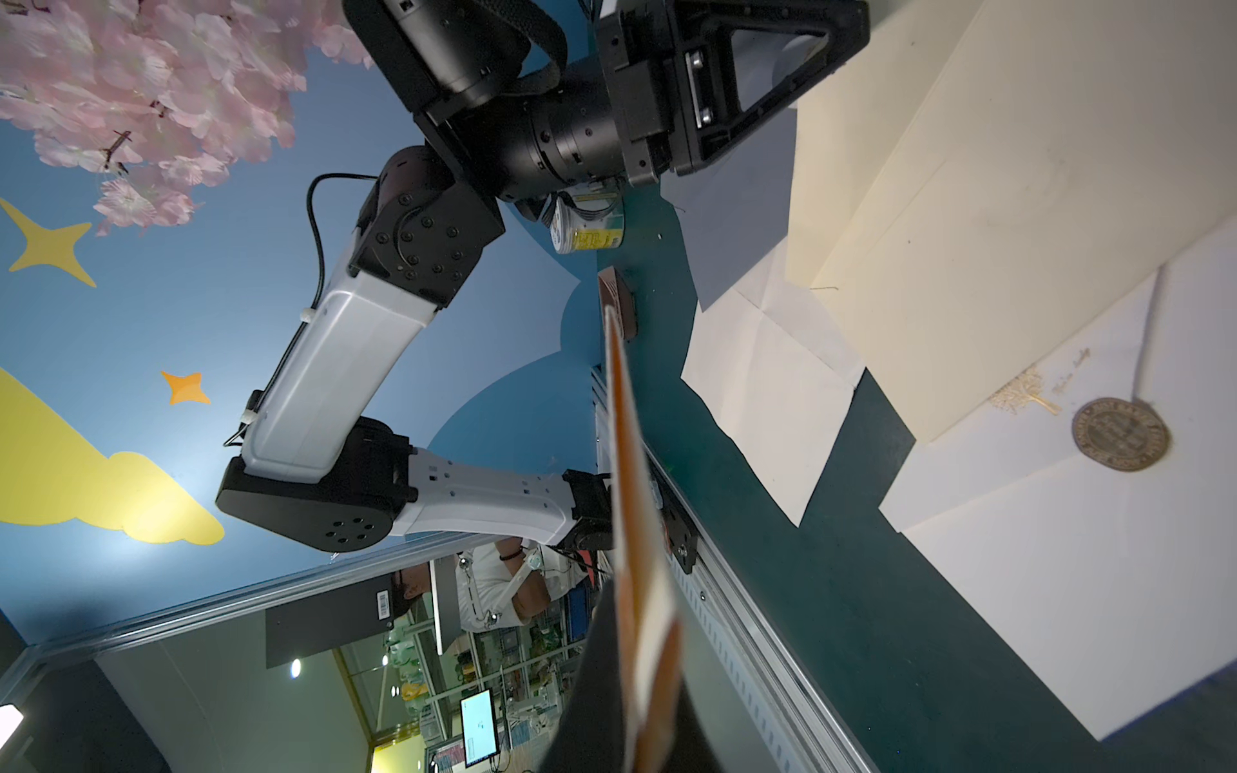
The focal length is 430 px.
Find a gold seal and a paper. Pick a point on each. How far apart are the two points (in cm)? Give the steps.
Gold seal: pixel (1118, 428), depth ≈ 15.4 cm
Paper: pixel (1058, 172), depth ≈ 16.0 cm
Difference across the image ≈ 8.9 cm
Depth difference = 16.0 − 15.4 = 0.6 cm
Straight-line distance = √(difference across the image² + depth difference²) = √(8.9² + 0.6²) = 8.9 cm
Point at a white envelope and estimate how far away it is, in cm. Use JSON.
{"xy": [998, 446], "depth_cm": 19.2}
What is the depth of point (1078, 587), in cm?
17.2
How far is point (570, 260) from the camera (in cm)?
76.5
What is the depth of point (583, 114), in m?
0.207
